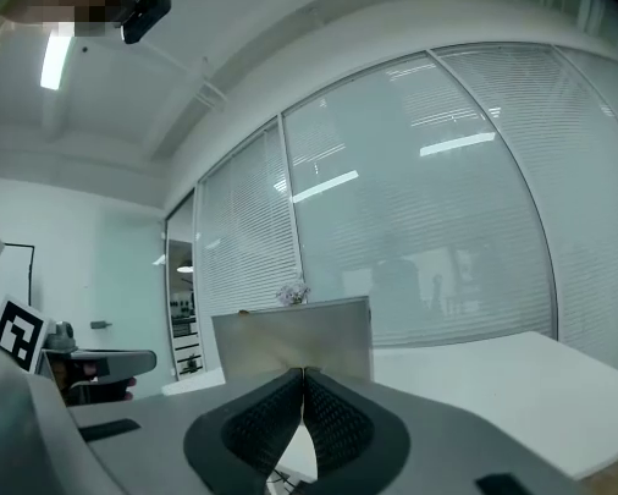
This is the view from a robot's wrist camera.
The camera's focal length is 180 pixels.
Work out how far the point at <216, 192> is from the camera's viewpoint.

approximately 148.3 cm

Camera-to-point at <407, 175> range?

approximately 72.7 cm

please estimate depth for the point at <229, 263>

approximately 122.9 cm

Please tell me whether the point at <419, 179> or the point at <385, 137> is farther from the camera.

the point at <385, 137>

